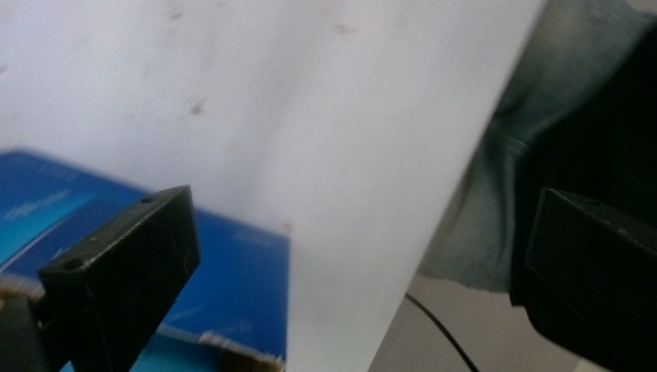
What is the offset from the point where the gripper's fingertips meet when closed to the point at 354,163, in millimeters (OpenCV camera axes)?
(14, -29, 207)

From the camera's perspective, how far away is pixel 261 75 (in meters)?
0.292

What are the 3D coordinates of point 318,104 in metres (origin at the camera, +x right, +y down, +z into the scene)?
(-0.010, -0.074, 0.304)

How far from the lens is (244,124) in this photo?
0.989 feet

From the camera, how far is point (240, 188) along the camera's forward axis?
1.036 ft

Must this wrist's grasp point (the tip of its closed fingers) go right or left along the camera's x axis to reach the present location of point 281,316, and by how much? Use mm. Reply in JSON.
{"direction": "left", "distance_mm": 40}

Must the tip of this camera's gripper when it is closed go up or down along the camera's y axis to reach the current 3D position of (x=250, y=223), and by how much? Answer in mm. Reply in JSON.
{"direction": "down", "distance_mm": 29}

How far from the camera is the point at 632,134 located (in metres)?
0.351

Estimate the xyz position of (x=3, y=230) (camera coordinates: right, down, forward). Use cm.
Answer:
(-18.1, 2.4, 18.6)

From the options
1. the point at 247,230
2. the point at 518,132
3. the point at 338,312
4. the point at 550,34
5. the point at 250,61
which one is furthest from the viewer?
the point at 518,132

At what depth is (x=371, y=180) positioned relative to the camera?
12.87 inches

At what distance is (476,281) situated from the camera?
46.9 centimetres

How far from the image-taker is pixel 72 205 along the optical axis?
235 millimetres

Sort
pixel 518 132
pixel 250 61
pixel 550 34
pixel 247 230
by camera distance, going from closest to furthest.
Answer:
pixel 250 61 → pixel 247 230 → pixel 550 34 → pixel 518 132

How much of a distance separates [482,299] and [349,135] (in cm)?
102.9

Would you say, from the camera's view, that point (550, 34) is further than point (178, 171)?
Yes

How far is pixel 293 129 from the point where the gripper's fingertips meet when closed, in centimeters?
20.7

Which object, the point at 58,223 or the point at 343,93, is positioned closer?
the point at 58,223

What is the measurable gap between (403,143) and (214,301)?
214 mm

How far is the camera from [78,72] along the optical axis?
0.277m

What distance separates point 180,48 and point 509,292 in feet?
1.719

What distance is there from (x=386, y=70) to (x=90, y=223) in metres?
0.259

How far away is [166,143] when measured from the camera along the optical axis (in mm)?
299

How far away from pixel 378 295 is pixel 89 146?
0.312 m

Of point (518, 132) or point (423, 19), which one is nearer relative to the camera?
point (423, 19)

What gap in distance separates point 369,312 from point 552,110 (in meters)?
0.337

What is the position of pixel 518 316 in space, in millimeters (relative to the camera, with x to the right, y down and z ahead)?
(650, 448, 1146)
